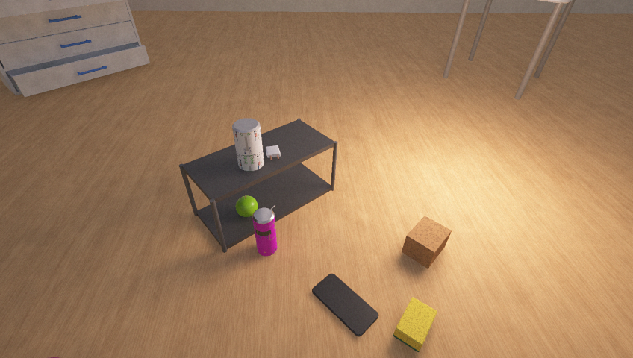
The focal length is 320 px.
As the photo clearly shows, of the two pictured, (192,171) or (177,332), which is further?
(192,171)

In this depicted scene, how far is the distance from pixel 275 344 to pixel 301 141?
0.530 meters

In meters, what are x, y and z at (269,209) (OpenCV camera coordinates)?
(-0.117, 0.076, 0.794)

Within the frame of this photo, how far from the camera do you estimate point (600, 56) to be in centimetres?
215.0

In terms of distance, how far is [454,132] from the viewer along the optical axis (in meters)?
1.356

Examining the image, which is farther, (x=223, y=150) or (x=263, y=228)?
(x=223, y=150)

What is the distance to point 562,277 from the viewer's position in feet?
2.694

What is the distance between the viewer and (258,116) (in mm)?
1422

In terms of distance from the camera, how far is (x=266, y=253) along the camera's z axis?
32.95 inches

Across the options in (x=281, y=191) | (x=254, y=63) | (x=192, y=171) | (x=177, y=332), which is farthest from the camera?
(x=254, y=63)

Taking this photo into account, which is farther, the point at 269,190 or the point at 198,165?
the point at 269,190

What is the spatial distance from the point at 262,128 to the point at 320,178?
41.3 centimetres

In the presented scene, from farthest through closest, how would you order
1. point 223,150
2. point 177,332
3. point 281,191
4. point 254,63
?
point 254,63 > point 281,191 > point 223,150 > point 177,332

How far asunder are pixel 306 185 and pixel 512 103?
1189mm

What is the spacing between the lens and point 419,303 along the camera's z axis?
2.358 feet

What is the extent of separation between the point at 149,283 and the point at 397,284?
0.603 meters

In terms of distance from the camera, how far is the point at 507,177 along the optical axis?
1.128 m

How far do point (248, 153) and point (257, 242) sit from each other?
0.228 m

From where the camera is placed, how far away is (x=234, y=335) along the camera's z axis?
2.263ft

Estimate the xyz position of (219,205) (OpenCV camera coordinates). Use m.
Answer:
(-0.293, 0.080, 0.973)

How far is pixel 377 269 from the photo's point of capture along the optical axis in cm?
82.6

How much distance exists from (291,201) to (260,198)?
0.098 m

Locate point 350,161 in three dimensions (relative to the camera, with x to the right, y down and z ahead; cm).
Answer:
(12.4, -6.4, 118.2)
